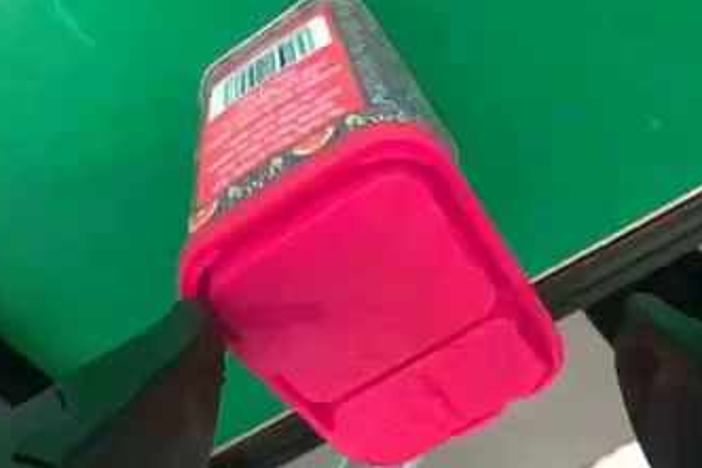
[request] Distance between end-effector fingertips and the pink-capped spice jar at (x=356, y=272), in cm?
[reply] Close to 1.6 cm.
